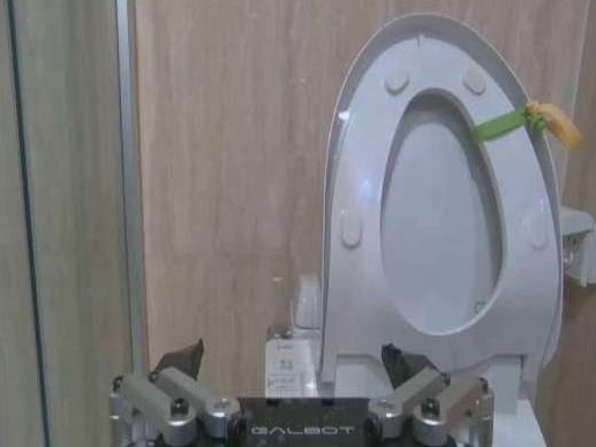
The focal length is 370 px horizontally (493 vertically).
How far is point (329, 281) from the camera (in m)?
0.582
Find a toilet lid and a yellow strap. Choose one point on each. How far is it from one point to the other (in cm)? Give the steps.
Toilet lid: at (443, 264), depth ≈ 65.9 cm
Yellow strap: at (558, 122), depth ≈ 58.1 cm
Difference in the image plane ≈ 22.7 cm
Depth difference = 65.9 − 58.1 = 7.8 cm
Straight-line distance = √(difference in the image plane² + depth difference²) = √(22.7² + 7.8²) = 24.0 cm
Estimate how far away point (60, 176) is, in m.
0.649
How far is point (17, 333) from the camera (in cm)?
54.5
